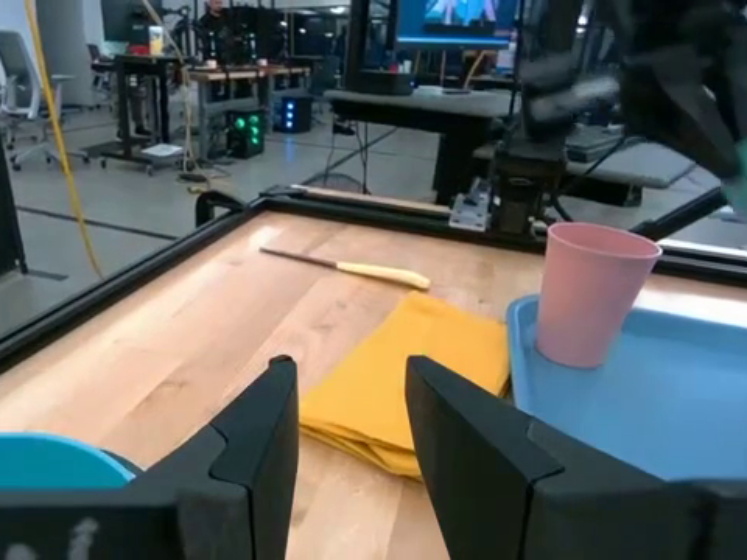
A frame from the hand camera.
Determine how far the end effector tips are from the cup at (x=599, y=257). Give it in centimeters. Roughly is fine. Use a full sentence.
The cup at (x=599, y=257) sits 34 cm from the gripper's fingertips.

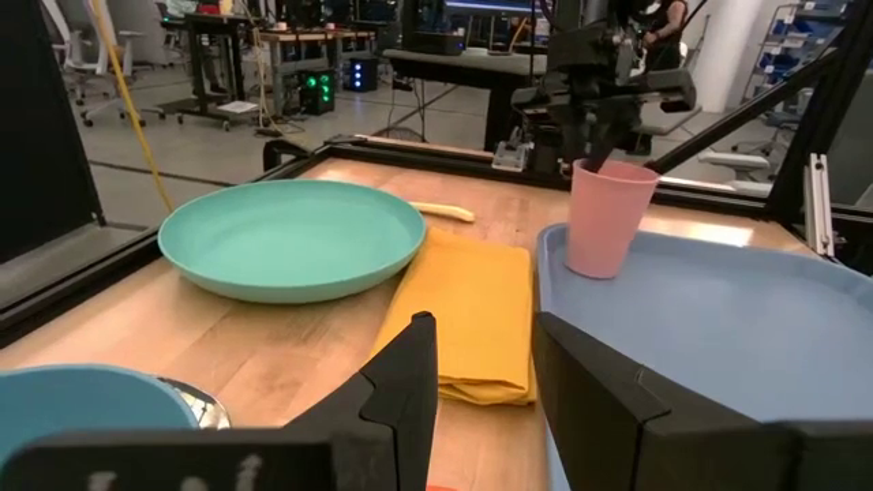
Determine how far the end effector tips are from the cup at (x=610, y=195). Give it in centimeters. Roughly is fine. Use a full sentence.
The cup at (x=610, y=195) sits 33 cm from the gripper's fingertips.

